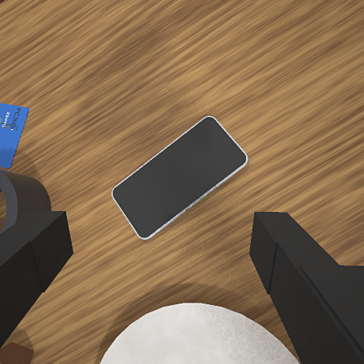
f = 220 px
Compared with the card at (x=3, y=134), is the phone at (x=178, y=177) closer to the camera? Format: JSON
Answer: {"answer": true}
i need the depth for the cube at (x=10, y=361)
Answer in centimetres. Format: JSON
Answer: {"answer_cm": 22.6}
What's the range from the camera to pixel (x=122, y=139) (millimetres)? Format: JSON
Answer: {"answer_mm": 274}
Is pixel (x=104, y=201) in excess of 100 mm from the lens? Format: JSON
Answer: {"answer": true}
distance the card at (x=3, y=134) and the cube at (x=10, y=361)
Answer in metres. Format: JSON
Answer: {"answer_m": 0.268}
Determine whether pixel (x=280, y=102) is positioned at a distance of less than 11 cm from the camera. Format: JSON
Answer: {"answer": false}
